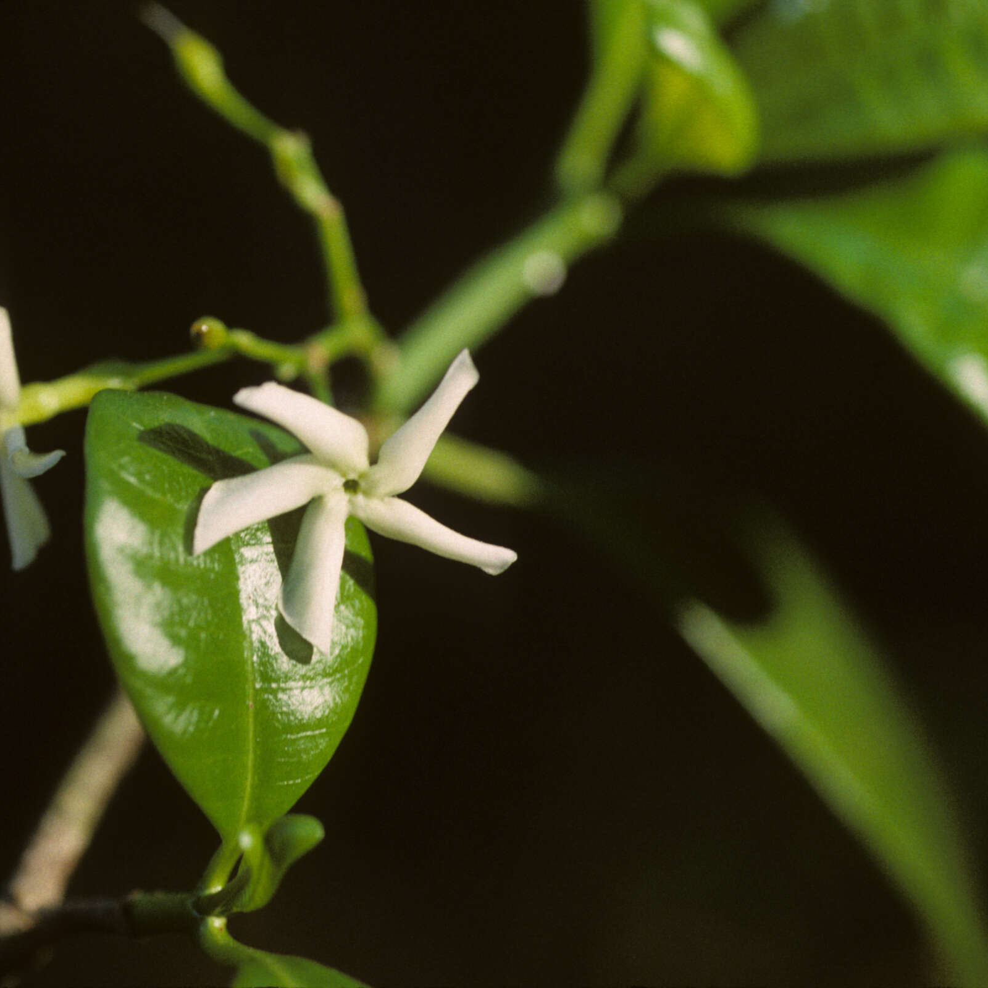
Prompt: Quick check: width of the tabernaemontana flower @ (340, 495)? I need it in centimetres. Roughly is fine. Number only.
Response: 3

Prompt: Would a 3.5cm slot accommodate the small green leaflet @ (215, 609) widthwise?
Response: yes

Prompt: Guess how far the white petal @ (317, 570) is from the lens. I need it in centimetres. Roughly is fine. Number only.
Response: 11

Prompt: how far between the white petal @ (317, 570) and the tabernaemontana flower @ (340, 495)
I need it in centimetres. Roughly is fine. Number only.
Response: 1

